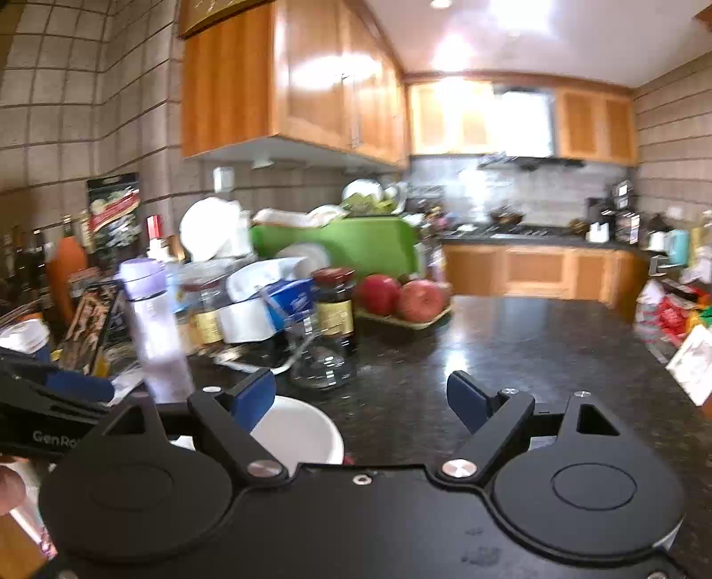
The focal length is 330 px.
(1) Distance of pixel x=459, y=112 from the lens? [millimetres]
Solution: 2445
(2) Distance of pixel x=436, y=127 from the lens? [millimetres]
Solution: 2540
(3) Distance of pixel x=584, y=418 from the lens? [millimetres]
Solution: 74
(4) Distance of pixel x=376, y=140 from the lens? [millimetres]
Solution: 1712
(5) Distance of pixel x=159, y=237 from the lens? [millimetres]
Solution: 546
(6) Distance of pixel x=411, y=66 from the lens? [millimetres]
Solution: 2238
